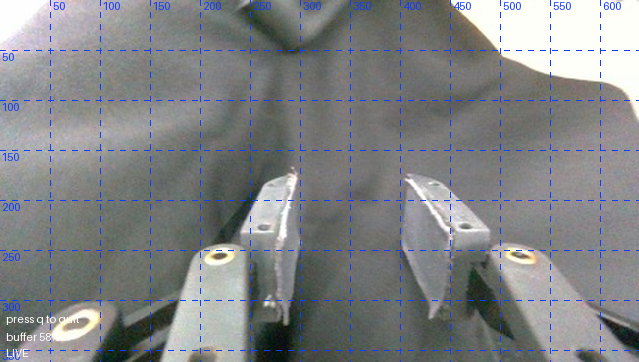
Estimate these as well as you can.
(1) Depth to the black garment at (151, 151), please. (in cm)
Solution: roughly 14.1cm
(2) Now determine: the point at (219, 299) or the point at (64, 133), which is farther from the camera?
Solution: the point at (64, 133)
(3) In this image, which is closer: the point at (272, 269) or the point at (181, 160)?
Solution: the point at (272, 269)
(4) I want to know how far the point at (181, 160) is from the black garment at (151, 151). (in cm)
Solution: roughly 1.3cm
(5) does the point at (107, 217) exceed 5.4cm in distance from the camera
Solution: yes
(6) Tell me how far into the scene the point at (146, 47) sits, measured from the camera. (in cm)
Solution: roughly 16.8cm
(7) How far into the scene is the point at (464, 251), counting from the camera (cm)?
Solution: roughly 7.4cm
